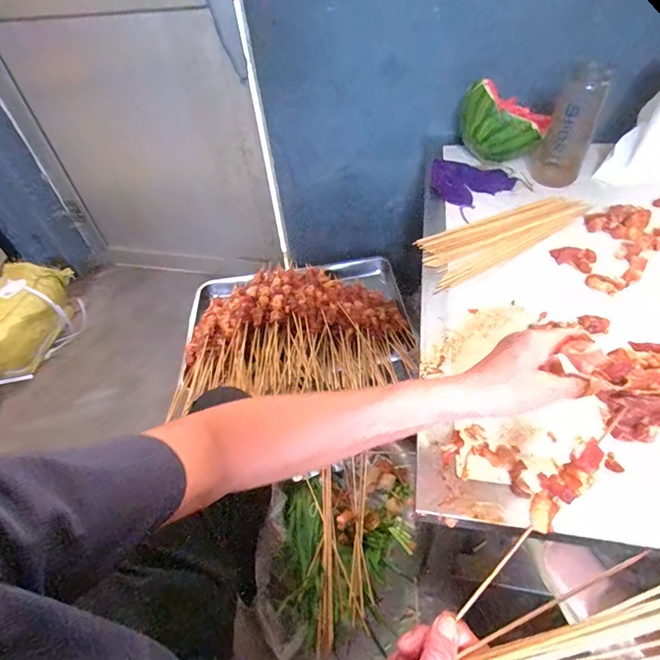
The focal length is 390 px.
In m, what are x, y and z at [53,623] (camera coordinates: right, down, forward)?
(-0.134, 0.142, 0.189)

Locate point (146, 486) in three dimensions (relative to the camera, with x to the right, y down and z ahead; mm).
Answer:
(-118, 101, 251)

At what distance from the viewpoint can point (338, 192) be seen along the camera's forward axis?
46.01 inches

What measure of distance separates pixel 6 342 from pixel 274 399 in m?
1.10

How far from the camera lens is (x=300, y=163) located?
1153 mm

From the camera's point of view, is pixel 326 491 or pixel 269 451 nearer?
pixel 269 451

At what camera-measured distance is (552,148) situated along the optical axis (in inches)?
26.96

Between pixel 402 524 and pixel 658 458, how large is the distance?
339 millimetres

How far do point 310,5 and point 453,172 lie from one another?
496 mm

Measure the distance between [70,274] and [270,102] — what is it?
0.83 meters

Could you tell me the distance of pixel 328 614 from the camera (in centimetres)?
49.2

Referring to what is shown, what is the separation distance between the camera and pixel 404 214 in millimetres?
1116

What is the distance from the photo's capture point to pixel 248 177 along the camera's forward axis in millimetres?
1266

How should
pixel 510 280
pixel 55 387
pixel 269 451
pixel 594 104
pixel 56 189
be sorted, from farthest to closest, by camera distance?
pixel 56 189, pixel 55 387, pixel 594 104, pixel 510 280, pixel 269 451

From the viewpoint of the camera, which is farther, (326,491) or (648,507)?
(326,491)

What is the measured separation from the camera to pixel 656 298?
51.9 centimetres

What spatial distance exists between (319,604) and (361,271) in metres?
0.67

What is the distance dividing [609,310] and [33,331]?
1344 millimetres

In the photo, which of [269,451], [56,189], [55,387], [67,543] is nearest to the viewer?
[67,543]

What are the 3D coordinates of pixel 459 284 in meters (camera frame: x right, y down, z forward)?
(0.189, -0.067, 0.570)

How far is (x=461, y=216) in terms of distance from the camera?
2.251ft

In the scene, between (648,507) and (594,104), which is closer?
(648,507)

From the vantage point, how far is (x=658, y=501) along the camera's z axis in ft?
1.16
